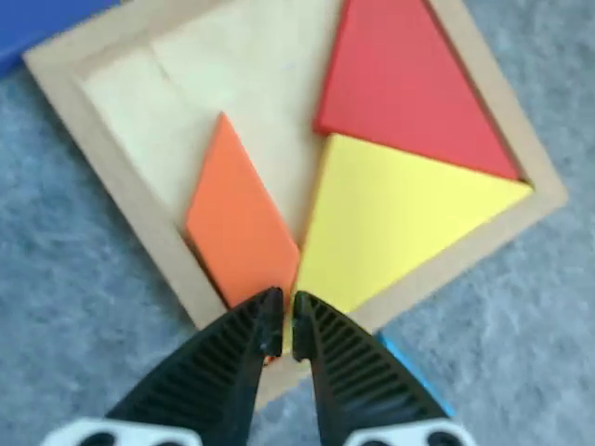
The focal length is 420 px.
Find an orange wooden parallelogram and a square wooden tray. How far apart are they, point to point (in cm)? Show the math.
Orange wooden parallelogram: pixel (239, 228), depth ≈ 11.6 cm
Square wooden tray: pixel (185, 73), depth ≈ 11.8 cm
Offset in the image plane ≈ 4.6 cm
Depth offset = 11.8 - 11.6 = 0.2 cm
Total distance = √(offset in the image plane² + depth offset²) = √(4.6² + 0.2²) = 4.6 cm
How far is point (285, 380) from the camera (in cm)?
12.3
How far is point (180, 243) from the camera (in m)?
0.116
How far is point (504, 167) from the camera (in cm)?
12.6
